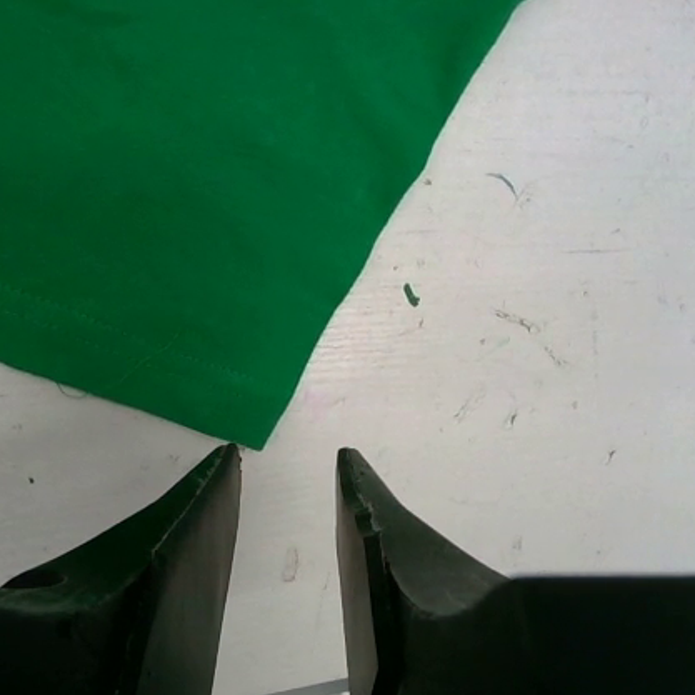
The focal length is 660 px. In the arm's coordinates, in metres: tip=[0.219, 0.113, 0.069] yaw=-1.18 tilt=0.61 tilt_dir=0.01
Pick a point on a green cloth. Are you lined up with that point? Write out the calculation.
Green cloth: pixel (122, 190)
Going straight down, the gripper lands at: (246, 387)
Offset right in the picture ≈ -0.032 m
Offset up in the picture ≈ 0.059 m
Picture right, in the arm's axes = (cos(yaw), sin(yaw)) = (cos(-1.18), sin(-1.18)) = (0.381, -0.925)
Picture up, in the arm's axes = (-sin(yaw), cos(yaw)) = (0.925, 0.381)
Move = offset right × picture right + offset up × picture up = -0.032 × (0.381, -0.925) + 0.059 × (0.925, 0.381) = (0.042, 0.052) m
Goal = tip + move = (0.219, 0.113) + (0.042, 0.052) = (0.261, 0.165) m
Distance to move = √(0.042² + 0.052²) = 0.067 m
Lined up (within 0.02 m)? 0.067 ≥ 0.02, so no
